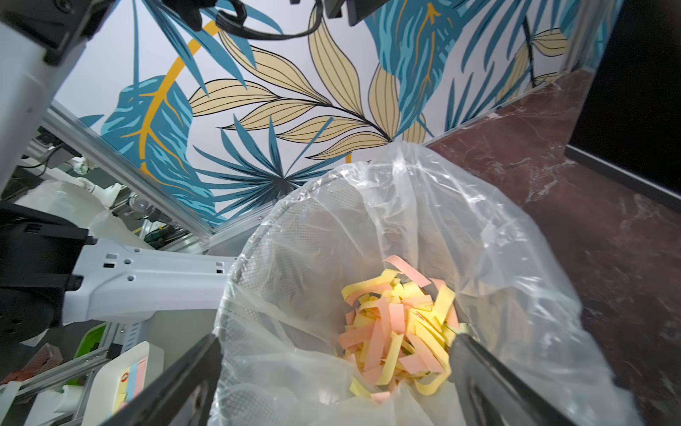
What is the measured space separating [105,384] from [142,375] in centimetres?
9.4

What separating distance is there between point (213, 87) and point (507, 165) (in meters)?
0.591

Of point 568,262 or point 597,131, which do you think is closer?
point 597,131

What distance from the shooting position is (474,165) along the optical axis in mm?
507

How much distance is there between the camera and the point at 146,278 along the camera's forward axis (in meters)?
0.255

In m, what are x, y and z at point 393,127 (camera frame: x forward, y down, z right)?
(0.605, -0.192, 0.148)

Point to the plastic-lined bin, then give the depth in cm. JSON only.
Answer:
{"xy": [239, 266], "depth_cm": 22.1}

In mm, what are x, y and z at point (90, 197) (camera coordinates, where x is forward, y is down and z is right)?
(485, -23, -497)

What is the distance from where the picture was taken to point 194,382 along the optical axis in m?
0.078

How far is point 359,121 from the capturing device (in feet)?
1.870

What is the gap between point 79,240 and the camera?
0.241 meters

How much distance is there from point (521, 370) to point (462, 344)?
0.232ft

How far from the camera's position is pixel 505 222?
0.510 feet

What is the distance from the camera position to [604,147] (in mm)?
230

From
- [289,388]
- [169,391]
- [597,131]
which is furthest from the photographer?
[597,131]

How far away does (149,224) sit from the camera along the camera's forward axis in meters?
0.796

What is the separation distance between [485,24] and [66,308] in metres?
0.757

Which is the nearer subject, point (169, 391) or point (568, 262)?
point (169, 391)
